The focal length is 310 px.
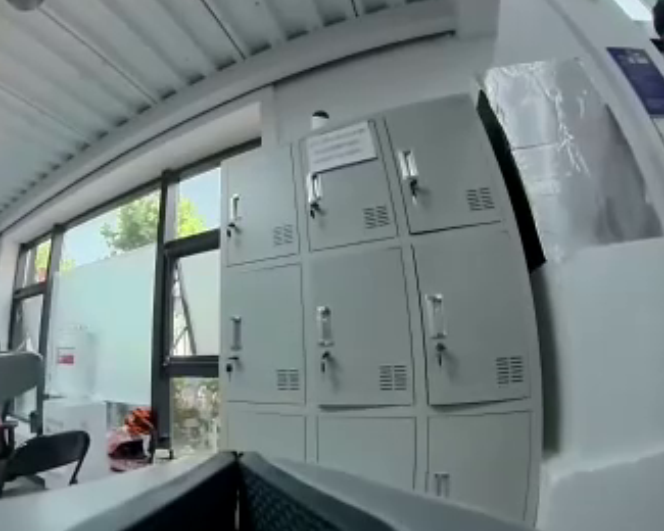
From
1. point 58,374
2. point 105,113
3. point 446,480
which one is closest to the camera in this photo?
point 446,480

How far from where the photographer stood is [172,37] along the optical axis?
143.7 centimetres

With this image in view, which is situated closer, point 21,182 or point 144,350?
point 144,350

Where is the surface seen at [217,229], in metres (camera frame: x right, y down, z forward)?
(-0.720, -0.242, 1.883)

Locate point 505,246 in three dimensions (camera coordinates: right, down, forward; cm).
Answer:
(45.1, -5.5, 80.2)

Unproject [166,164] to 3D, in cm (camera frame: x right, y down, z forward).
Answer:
(-119.2, -79.6, 205.0)

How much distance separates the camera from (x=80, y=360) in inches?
49.47

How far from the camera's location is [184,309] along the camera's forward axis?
1.92m

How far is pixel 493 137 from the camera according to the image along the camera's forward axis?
2.988 ft

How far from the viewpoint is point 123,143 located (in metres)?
1.86

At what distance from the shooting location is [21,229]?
2.32 meters

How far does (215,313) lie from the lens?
185.5 centimetres

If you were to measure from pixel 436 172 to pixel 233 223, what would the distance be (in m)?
0.65

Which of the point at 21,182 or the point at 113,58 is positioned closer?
the point at 113,58

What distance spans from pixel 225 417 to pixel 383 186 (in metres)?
0.84

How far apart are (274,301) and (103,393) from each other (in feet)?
6.48

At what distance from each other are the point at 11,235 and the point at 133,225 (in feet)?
6.65

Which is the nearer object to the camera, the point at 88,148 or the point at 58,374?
the point at 58,374

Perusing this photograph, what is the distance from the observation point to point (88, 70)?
139.7 centimetres

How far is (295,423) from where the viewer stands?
789 millimetres

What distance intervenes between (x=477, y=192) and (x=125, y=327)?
2.27 metres

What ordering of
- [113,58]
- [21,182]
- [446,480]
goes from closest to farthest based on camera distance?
[446,480] < [113,58] < [21,182]

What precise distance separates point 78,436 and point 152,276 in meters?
1.31
